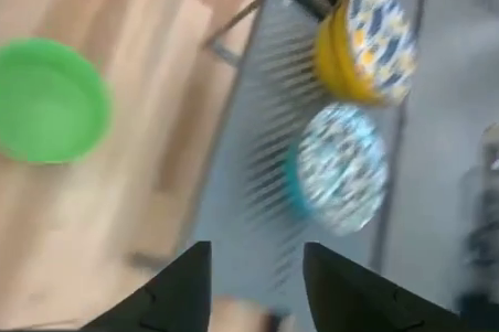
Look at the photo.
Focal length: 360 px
Seen in this image, does the blue-and-white patterned mini bowl at (x=338, y=169) lie right or left of the gripper?
right
In the camera's frame, what displacement brings the green bowl at (x=39, y=96) to where the blue-and-white patterned mini bowl at (x=338, y=169) is? Give left/right, up/down and forward/back. In cm, please.
right: 32.1 cm, down: 7.5 cm, forward: 2.6 cm
